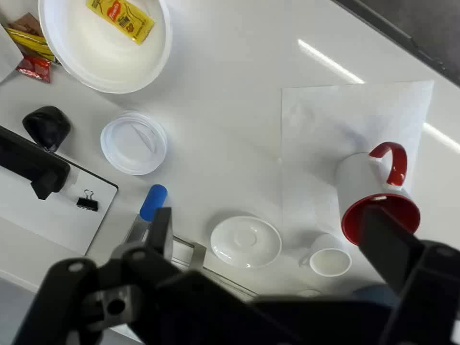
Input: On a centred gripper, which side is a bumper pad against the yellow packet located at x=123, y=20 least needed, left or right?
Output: right
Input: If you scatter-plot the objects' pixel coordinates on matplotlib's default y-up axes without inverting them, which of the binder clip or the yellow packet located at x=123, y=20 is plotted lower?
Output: the yellow packet
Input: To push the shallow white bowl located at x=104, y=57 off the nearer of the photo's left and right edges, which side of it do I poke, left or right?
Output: right
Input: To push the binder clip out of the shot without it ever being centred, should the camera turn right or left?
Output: right
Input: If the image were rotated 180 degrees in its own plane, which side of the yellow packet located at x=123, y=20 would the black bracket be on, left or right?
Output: right
